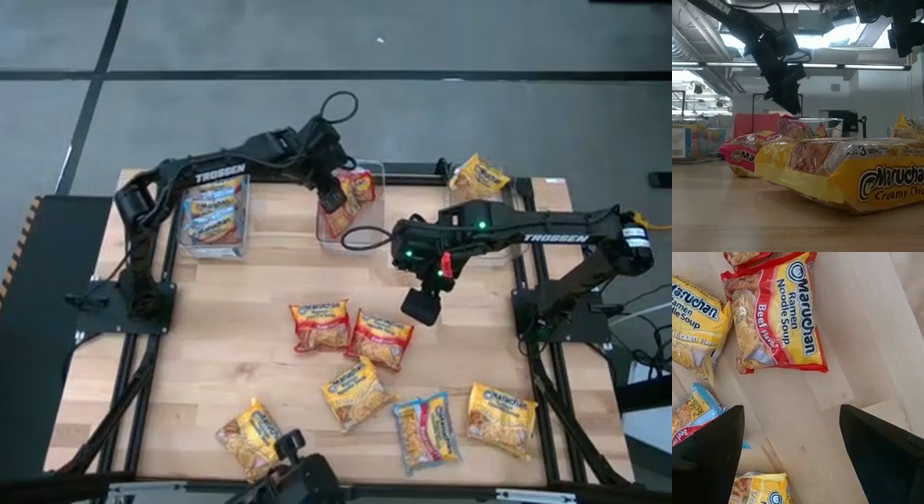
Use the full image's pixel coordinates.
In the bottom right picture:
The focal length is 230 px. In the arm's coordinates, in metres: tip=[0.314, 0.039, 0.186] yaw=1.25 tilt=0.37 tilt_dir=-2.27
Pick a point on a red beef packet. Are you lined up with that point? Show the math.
Red beef packet: pixel (780, 315)
Where the gripper would land: (832, 360)
Offset right in the picture ≈ -0.052 m
Offset up in the picture ≈ 0.052 m
Picture right, in the arm's axes = (cos(yaw), sin(yaw)) = (cos(1.25), sin(1.25)) = (0.315, 0.949)
Picture up, in the arm's axes = (-sin(yaw), cos(yaw)) = (-0.949, 0.315)
Move = offset right × picture right + offset up × picture up = -0.052 × (0.315, 0.949) + 0.052 × (-0.949, 0.315) = (-0.066, -0.033) m
Goal = tip + move = (0.314, 0.039) + (-0.066, -0.033) = (0.248, 0.006) m
Distance to move = √((-0.066)² + (-0.033)²) = 0.074 m
Lined up (within 0.02 m)? 0.074 ≥ 0.02, so no
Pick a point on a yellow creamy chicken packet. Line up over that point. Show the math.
Yellow creamy chicken packet: pixel (686, 318)
Where the gripper would land: (832, 360)
Offset right in the picture ≈ -0.174 m
Offset up in the picture ≈ 0.049 m
Picture right, in the arm's axes = (cos(yaw), sin(yaw)) = (cos(1.25), sin(1.25)) = (0.315, 0.949)
Picture up, in the arm's axes = (-sin(yaw), cos(yaw)) = (-0.949, 0.315)
Move = offset right × picture right + offset up × picture up = -0.174 × (0.315, 0.949) + 0.049 × (-0.949, 0.315) = (-0.101, -0.150) m
Goal = tip + move = (0.314, 0.039) + (-0.101, -0.150) = (0.213, -0.111) m
Distance to move = √((-0.101)² + (-0.150)²) = 0.181 m
Lined up to begin with (within 0.02 m)? 0.181 ≥ 0.02, so no
